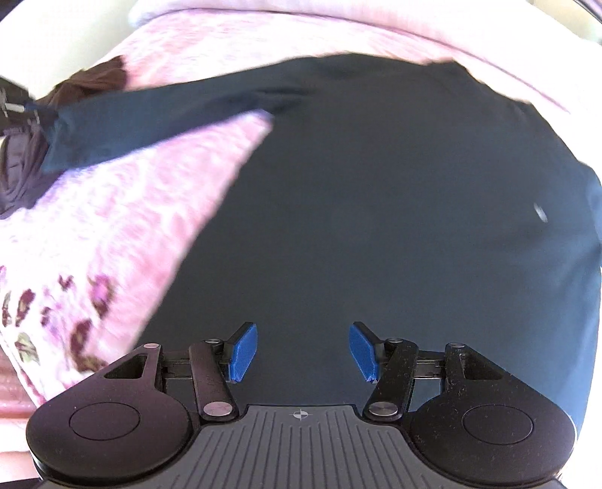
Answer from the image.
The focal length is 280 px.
As seen in the photo, which lies farther from the camera: the surface at [129, 445] or the surface at [358, 290]? Tell me briefly.
Answer:
It would be the surface at [358, 290].
Measure the surface at [388, 31] to the surface at [129, 445], straight line. Tell me briefly.
Answer:
Close to 614 mm.
Would you say the surface at [344, 477] sits under 90 mm away from the camera? Yes or no?
Answer:
Yes.
What's the camera's distance to the surface at [411, 356]? Tell me briefly.
Answer:
80 mm.
Need to know the nearer one: the surface at [344, 348] or the surface at [388, 31]. Tell me briefly.
Answer:
the surface at [344, 348]
Estimate depth: the surface at [165, 476]. Tell me briefly.
Answer:
Roughly 36 mm from the viewpoint.
